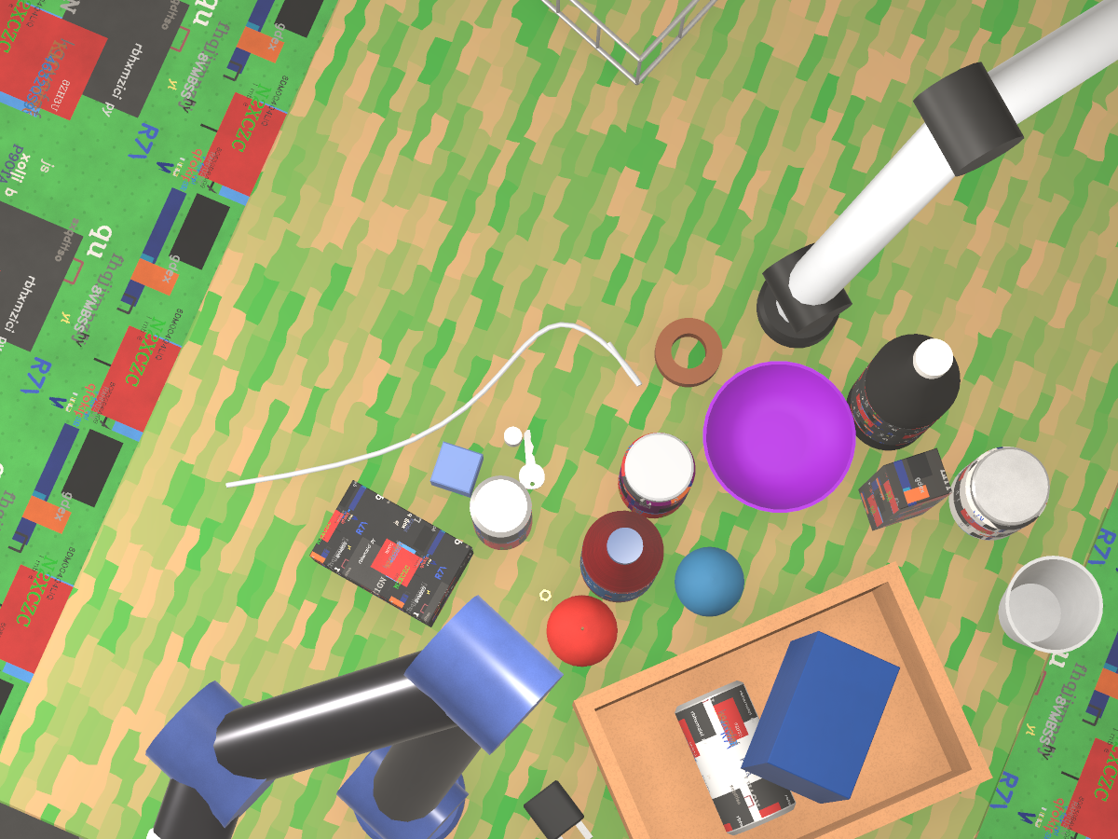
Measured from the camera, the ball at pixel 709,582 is 2.44 m away.
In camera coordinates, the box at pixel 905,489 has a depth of 2.32 m.
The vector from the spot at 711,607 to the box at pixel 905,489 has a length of 0.22 m.
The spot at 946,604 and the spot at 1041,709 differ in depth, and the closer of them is the spot at 946,604.
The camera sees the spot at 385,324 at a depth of 2.53 m.
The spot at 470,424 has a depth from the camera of 2.52 m.
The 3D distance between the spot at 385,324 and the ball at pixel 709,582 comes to 0.38 m.
